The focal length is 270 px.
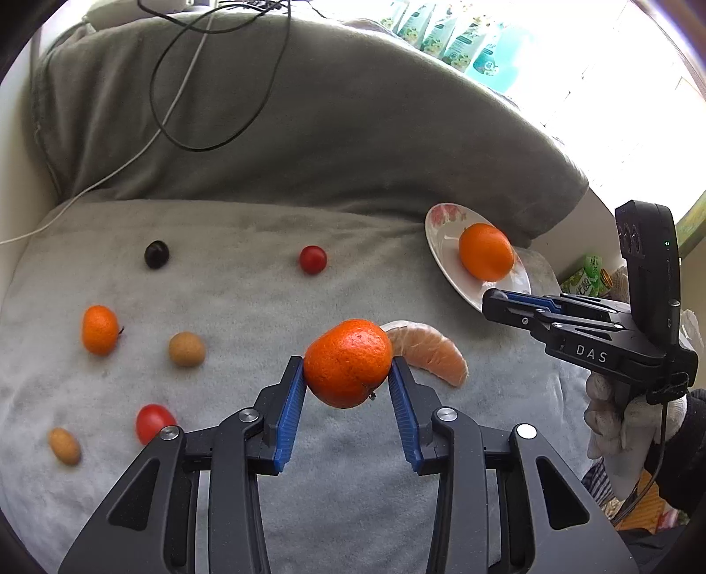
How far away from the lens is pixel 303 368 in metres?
0.112

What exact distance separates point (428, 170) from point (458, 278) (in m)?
0.136

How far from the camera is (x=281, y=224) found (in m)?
0.261

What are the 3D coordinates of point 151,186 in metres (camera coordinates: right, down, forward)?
(-0.227, -0.122, 0.235)

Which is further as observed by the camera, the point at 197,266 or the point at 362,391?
the point at 197,266

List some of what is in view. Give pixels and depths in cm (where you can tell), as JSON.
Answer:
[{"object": "grey cushion", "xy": [309, 133], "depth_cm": 23.8}, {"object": "blanket", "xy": [265, 300], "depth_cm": 21.8}, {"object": "segment", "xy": [430, 349], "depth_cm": 22.9}, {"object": "small mandarin", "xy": [99, 329]}, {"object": "plate", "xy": [441, 247]}, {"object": "dark fruit", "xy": [155, 254], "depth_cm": 18.6}]

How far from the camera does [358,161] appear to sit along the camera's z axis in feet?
0.913

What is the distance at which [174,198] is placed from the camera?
0.254 m

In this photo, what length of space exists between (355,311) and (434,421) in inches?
6.61

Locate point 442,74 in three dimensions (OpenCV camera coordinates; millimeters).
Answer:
(93, -215, 191)

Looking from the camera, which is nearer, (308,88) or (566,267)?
(308,88)

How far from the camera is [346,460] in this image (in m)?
0.173

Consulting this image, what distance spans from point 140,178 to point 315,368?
0.989 feet

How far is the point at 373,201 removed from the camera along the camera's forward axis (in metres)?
0.329

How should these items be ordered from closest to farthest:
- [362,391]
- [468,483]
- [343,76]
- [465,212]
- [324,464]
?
[468,483] → [362,391] → [324,464] → [343,76] → [465,212]

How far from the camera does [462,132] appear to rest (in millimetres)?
251

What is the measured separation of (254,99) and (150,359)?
9.40 inches

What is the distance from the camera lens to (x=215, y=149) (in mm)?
230
